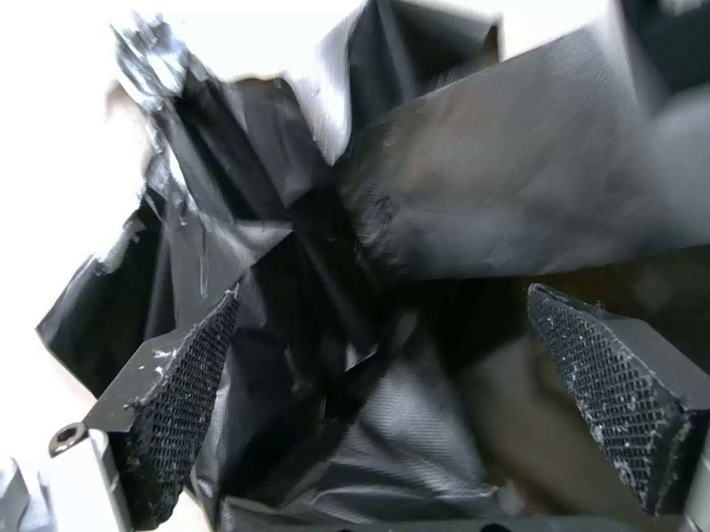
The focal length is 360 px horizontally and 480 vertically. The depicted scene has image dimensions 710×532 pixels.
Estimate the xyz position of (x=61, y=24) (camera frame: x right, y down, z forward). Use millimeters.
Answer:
(-181, -113, 221)

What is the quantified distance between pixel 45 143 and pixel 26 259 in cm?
5.5

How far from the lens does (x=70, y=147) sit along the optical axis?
226 millimetres

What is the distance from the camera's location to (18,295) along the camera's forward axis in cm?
21.7

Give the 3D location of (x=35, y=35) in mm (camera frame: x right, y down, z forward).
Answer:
(-193, -106, 216)

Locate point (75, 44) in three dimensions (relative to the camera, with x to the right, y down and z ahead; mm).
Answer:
(-175, -105, 223)

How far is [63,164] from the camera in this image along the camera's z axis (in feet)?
0.738

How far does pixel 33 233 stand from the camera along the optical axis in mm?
220

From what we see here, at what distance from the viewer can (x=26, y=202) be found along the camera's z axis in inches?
8.58

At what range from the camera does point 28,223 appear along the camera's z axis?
0.716 ft

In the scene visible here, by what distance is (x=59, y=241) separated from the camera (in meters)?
0.226

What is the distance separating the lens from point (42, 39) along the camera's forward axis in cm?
21.8

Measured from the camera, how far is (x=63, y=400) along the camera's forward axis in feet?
0.739
